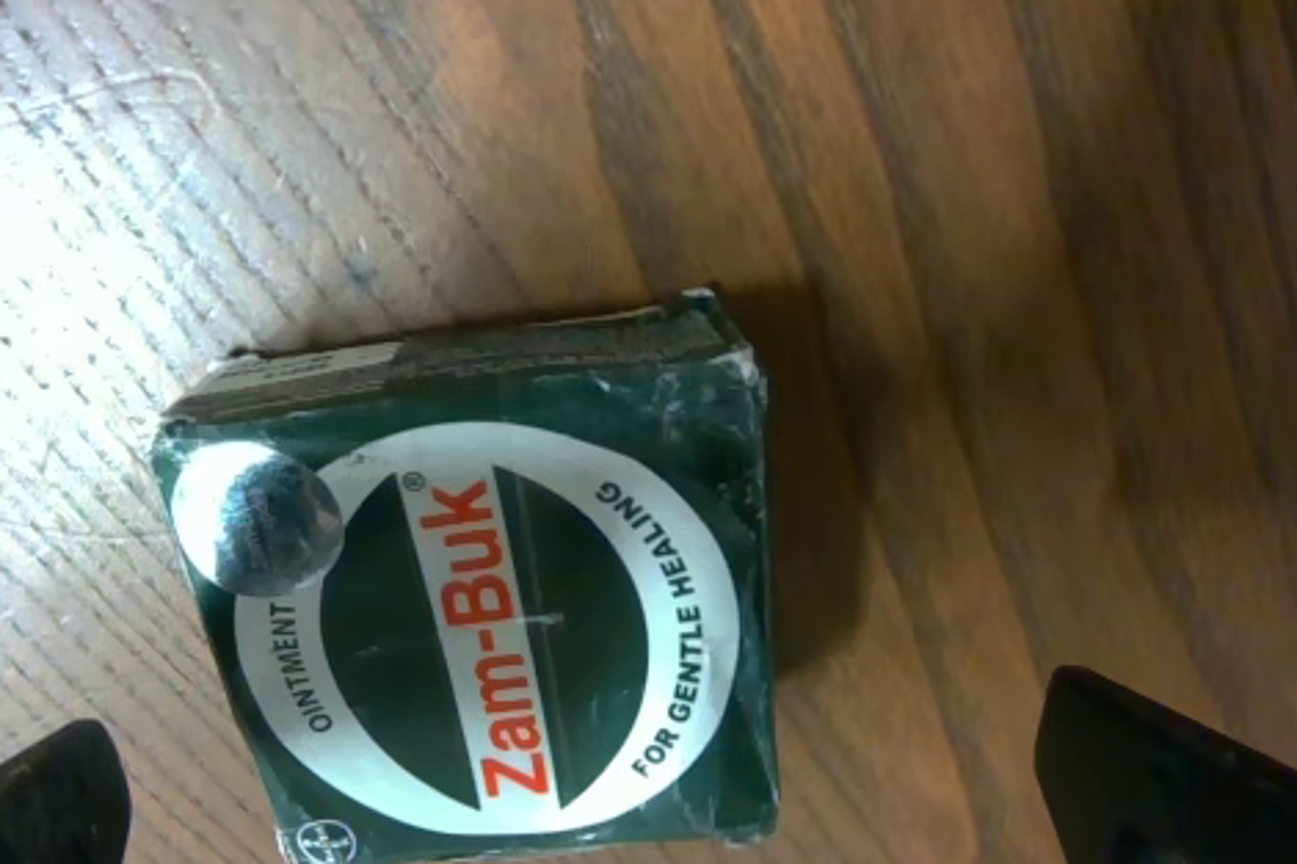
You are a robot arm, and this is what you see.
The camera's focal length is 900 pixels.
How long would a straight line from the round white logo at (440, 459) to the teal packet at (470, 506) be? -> around 6 mm
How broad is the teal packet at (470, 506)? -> around 61 mm
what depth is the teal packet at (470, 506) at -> around 92 mm
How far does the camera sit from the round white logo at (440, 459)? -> around 90 mm
